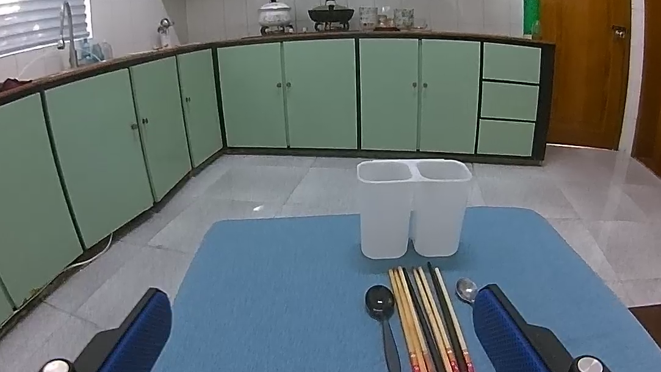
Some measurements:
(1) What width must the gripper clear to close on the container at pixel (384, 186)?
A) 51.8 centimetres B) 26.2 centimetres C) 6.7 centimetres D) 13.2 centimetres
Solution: C) 6.7 centimetres
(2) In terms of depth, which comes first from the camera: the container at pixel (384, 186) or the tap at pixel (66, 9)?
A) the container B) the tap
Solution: A) the container
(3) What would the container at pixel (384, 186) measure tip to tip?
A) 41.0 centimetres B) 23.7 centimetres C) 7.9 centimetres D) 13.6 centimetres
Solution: D) 13.6 centimetres
